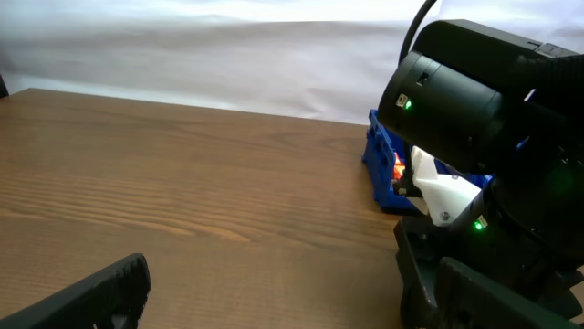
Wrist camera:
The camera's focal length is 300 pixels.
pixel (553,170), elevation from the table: 187 mm
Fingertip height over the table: 164 mm
